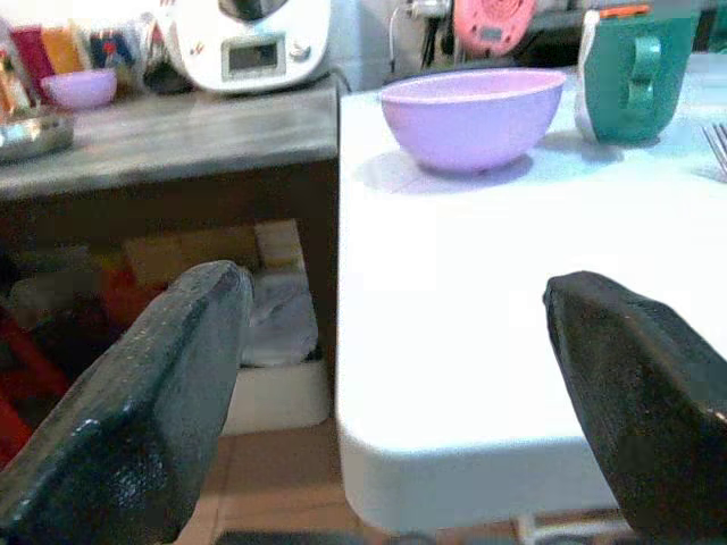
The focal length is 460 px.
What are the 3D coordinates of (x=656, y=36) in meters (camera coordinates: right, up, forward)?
(0.212, 0.165, 0.330)

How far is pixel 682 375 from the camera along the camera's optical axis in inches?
2.41

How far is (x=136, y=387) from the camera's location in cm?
6.0

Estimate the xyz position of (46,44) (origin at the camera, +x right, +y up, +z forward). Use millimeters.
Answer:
(-679, 479, 997)

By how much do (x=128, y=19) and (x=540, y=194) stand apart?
3.701 ft

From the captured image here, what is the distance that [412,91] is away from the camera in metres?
0.41

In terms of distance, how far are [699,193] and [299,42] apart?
737 millimetres

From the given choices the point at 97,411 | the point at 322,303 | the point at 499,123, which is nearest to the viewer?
the point at 97,411

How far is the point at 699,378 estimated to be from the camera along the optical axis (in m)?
0.06

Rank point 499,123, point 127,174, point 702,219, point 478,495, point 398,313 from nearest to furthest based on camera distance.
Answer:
1. point 478,495
2. point 398,313
3. point 702,219
4. point 499,123
5. point 127,174

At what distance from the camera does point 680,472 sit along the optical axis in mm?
61

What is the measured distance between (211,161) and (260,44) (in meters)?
0.44

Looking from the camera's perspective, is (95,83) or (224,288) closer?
(224,288)

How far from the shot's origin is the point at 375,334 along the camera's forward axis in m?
0.20

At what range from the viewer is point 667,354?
0.212 ft

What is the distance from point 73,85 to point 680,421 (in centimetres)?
112.9

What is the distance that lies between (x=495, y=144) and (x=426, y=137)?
51 mm

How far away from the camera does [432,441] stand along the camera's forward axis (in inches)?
5.96

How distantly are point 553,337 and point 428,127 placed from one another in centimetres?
26.5

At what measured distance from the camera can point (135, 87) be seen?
1094mm

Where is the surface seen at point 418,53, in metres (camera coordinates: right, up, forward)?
(0.142, 0.530, 1.143)

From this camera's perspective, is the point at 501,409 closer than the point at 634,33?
Yes
